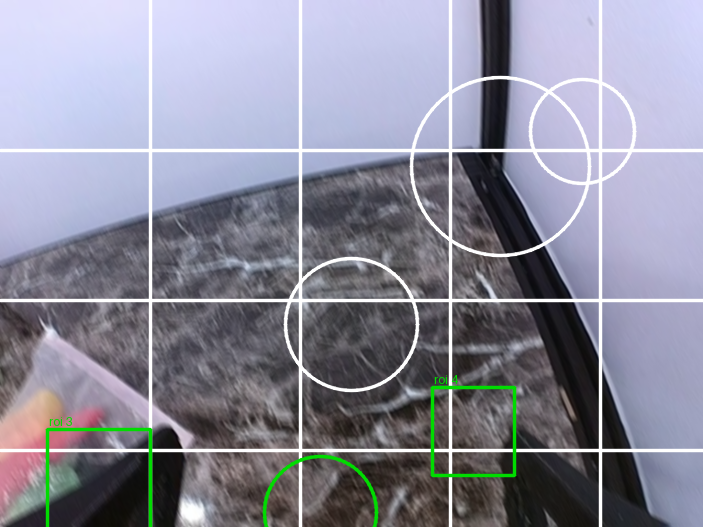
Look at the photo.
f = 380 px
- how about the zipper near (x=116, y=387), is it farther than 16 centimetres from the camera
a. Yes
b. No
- a
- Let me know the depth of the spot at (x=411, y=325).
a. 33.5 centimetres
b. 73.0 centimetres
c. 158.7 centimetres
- a
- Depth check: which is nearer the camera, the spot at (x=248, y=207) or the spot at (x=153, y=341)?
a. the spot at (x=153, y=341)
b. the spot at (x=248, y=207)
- a
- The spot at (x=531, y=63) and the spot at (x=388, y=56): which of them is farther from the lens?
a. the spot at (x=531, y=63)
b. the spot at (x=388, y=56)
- b
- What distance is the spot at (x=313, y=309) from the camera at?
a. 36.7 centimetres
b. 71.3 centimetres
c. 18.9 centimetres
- a
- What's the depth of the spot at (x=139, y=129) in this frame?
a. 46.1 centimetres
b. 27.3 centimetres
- a
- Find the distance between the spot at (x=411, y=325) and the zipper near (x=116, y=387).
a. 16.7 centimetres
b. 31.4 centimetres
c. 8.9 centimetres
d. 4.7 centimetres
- b
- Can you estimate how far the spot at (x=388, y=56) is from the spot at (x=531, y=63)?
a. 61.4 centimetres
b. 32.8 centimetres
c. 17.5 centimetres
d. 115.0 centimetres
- c
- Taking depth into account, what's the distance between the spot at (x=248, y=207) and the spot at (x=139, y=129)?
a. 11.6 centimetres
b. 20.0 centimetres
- b
